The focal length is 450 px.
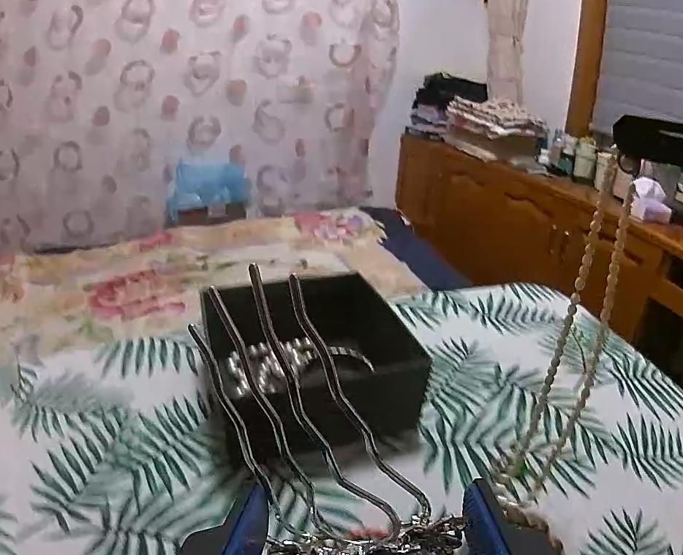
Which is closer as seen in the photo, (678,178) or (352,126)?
(678,178)

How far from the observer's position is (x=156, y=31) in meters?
1.658

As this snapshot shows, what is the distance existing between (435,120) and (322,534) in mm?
2162

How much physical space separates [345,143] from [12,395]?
205.6 centimetres

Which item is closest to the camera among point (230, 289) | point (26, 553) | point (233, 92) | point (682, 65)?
point (26, 553)

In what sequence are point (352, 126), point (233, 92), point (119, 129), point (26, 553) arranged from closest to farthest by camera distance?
point (26, 553) < point (119, 129) < point (233, 92) < point (352, 126)

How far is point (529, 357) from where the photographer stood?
0.370m

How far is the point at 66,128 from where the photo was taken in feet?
5.421

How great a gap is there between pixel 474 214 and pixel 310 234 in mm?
791

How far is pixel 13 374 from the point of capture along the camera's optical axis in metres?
0.311

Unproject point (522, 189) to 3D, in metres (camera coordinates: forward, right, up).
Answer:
(1.574, 0.662, 0.355)

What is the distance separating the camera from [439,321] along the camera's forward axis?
415 millimetres

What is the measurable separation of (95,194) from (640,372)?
209.6cm

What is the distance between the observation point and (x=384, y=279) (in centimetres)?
117.4

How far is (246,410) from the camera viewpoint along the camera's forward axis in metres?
0.227

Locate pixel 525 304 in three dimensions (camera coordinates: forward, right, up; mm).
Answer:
(461, 199, -24)

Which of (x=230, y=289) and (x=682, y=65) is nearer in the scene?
(x=230, y=289)

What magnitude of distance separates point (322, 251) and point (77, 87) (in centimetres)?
138.6

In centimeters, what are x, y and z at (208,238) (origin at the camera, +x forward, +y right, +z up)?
(136.0, -41.2, 13.4)

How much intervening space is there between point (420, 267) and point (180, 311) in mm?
664

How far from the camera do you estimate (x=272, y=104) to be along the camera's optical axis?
2.007m

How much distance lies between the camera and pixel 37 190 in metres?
1.689

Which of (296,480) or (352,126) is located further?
(352,126)
